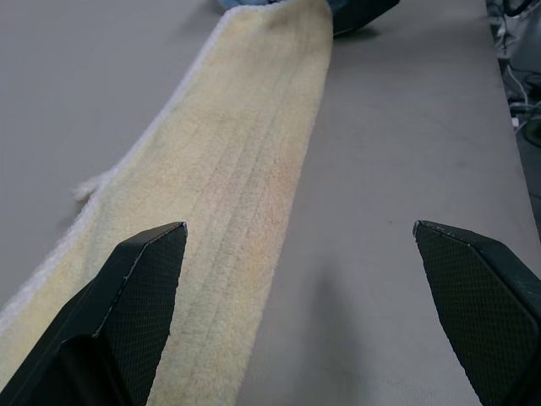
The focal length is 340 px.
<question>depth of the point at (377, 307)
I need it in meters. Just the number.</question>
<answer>0.136</answer>
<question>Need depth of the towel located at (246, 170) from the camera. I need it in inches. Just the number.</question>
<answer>7.6</answer>
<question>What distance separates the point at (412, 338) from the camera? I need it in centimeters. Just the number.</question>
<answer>12.7</answer>
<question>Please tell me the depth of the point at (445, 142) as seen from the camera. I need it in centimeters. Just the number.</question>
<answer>19.7</answer>
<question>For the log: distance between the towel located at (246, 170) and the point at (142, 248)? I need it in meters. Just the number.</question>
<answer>0.124</answer>
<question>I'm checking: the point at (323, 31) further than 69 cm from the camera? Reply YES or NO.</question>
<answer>NO</answer>
